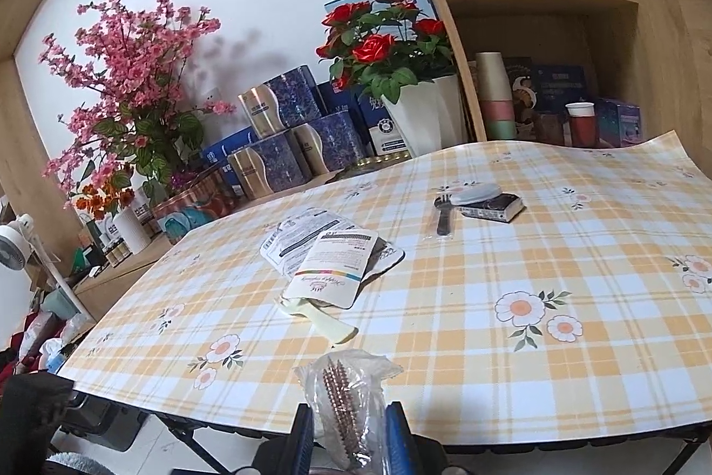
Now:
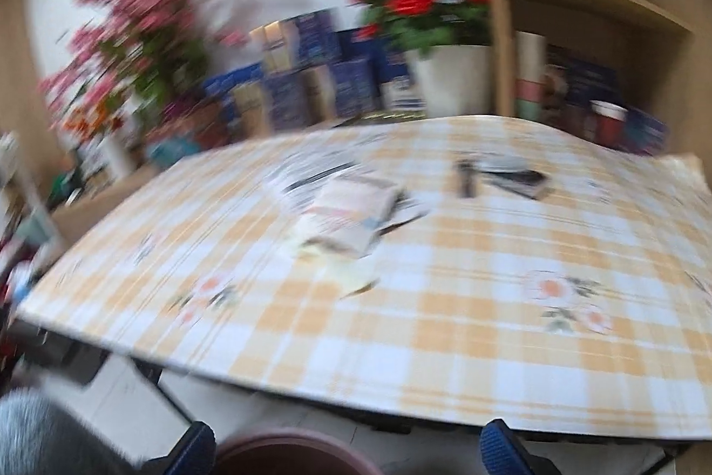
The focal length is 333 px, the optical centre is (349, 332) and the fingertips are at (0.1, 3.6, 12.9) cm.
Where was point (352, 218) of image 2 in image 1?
[335, 275]
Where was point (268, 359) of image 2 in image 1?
[269, 409]
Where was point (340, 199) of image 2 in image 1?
[324, 259]
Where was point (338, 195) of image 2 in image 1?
[322, 256]
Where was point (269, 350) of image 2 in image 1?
[270, 401]
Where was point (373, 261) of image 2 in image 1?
[357, 311]
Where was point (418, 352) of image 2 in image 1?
[394, 388]
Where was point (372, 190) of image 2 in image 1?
[352, 246]
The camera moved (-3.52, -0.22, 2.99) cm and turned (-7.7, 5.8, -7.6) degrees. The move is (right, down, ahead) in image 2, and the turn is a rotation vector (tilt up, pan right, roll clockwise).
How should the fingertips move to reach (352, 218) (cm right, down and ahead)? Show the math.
In image 1: (335, 275)
Lens distortion: small
Without the rotation = (335, 275) rotated by (7.7, -5.8, 7.6) degrees = (311, 223)
Parallax in x = 311 - 352 = -41 px
Pixels from centre = 311 - 349 = -38 px
Depth = (focal length * move right - pixels from centre * move ahead) / parallax = (333 * (-3.52) - (-38) * 2.99) / (-41) = (-1172.16 - (-113.62)) / (-41) = -1058.54 / (-41) = 25.8 cm
Right of the camera ~ 0.2 cm
Down from the camera ~ -9.3 cm
Offset = (right, down, depth) - fingertips = (0.2, -9.3, 25.8) - (0.1, 3.6, 12.9) = (0.1, -12.9, 12.9) cm
Between the fingers? no
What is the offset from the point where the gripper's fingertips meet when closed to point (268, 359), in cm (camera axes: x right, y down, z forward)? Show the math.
In image 1: (269, 409)
Lens distortion: small
Without the rotation = (269, 409) rotated by (7.7, -5.8, 7.6) degrees = (228, 351)
Parallax in x = 228 - 268 = -40 px
Pixels from centre = 228 - 349 = -121 px
Depth = (focal length * move right - pixels from centre * move ahead) / parallax = (333 * (-3.52) - (-121) * 2.99) / (-40) = (-1172.16 - (-361.79)) / (-40) = -810.37 / (-40) = 20.3 cm
Right of the camera ~ -5.1 cm
Down from the camera ~ 1.7 cm
Offset = (right, down, depth) - fingertips = (-5.1, 1.7, 20.3) - (0.1, 3.6, 12.9) = (-5.2, -1.9, 7.4) cm
Between the fingers? no
